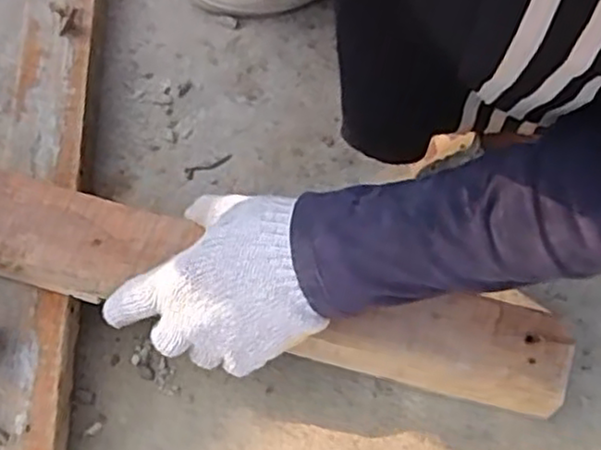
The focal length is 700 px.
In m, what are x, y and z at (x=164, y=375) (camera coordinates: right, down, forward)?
(-0.096, 0.107, 0.486)

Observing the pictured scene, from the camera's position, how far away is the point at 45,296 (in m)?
0.481

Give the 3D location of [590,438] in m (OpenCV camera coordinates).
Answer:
(0.196, 0.144, 0.452)

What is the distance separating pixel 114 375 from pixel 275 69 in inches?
11.32

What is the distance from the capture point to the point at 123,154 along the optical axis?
0.581m

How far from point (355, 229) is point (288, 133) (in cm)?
23.3

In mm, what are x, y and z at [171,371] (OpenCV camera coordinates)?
(-91, 105, 487)

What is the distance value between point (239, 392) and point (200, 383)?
0.029m

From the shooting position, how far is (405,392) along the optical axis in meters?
0.471

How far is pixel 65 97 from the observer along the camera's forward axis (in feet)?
1.849

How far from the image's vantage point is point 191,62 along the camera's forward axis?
623 millimetres

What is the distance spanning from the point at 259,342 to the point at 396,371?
0.097 m

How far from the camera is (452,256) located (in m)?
0.362

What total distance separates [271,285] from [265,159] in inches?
7.89

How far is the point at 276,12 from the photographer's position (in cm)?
64.1

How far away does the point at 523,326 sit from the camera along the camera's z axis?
1.468ft

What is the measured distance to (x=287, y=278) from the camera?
391mm

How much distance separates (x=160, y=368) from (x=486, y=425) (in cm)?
23.1
